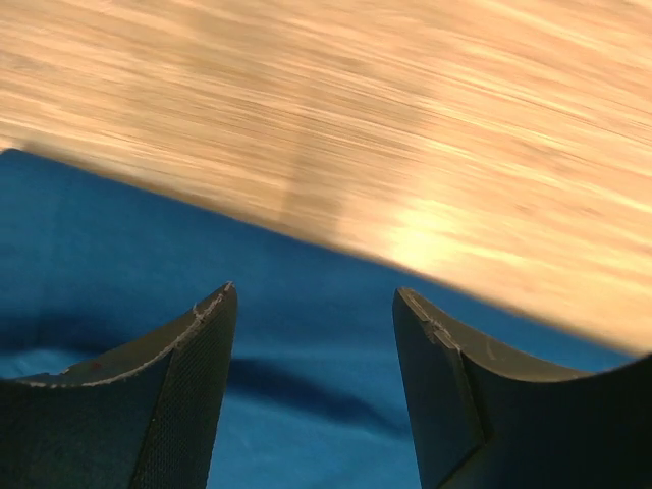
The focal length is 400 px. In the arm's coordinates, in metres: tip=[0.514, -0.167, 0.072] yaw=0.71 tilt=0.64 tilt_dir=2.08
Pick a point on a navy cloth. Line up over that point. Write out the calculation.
Navy cloth: at (105, 259)
Spot straight below the gripper: (305, 261)
Offset right in the image ≈ -0.091 m
Offset up in the image ≈ 0.004 m
Image right, in the arm's axes = (cos(yaw), sin(yaw)) = (cos(0.71), sin(0.71)) = (0.758, 0.652)
Image up, in the arm's axes = (-sin(yaw), cos(yaw)) = (-0.652, 0.758)
Move = offset right × image right + offset up × image up = -0.091 × (0.758, 0.652) + 0.004 × (-0.652, 0.758) = (-0.072, -0.056) m
Target = tip + move = (0.514, -0.167) + (-0.072, -0.056) = (0.442, -0.223) m
Distance to move = √((-0.072)² + (-0.056)²) = 0.091 m
Lined up to begin with (within 0.02 m)? 0.091 ≥ 0.02, so no
